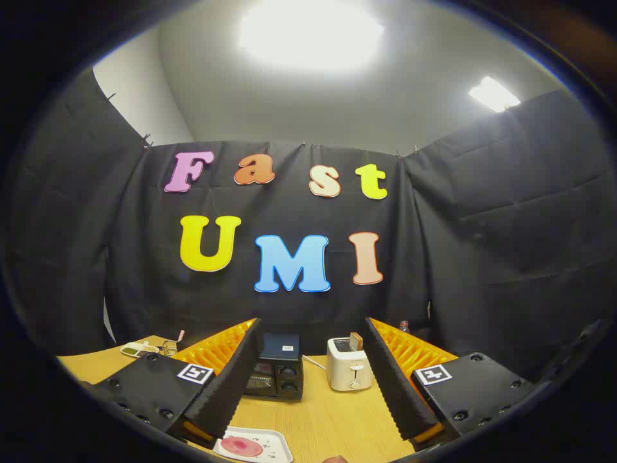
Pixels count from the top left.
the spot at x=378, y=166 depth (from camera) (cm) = 128.5
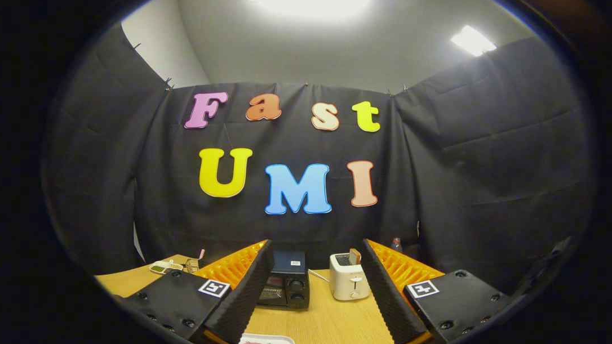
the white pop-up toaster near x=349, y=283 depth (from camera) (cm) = 46.4
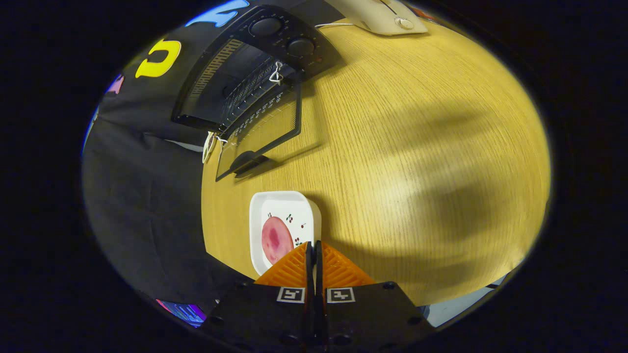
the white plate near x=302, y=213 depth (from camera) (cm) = 17.4
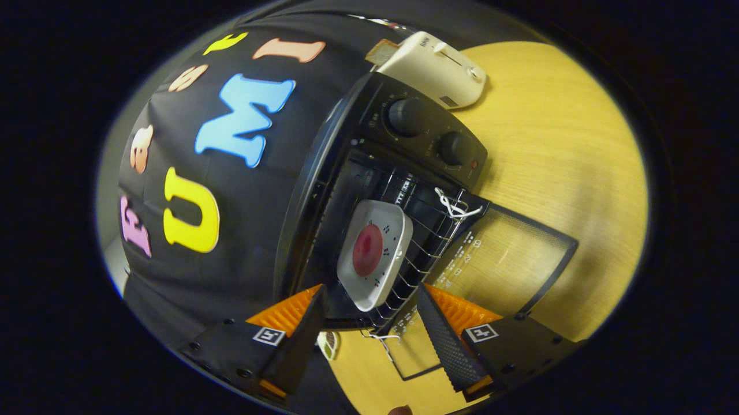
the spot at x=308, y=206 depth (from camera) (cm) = 13.5
